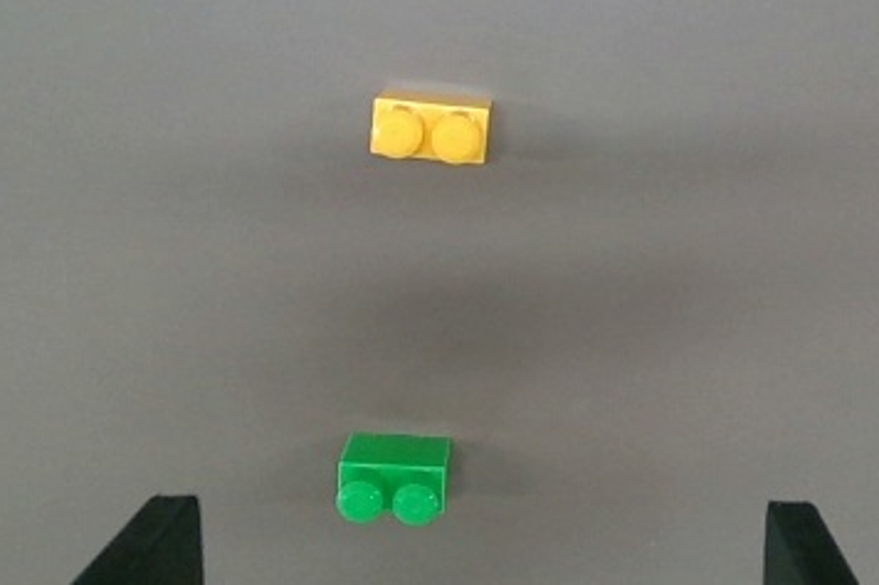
**Sweeping a ruler's edge top-to-bottom across the picture, which object does it meet first, the yellow block located at column 433, row 127 or the green two-stud brick located at column 396, row 472?
A) the yellow block
B) the green two-stud brick**
A

**From the camera's perspective, should a hand pushing the yellow block located at column 433, row 127 sideways toward the gripper start on its right or left side?
A) right
B) left**
B

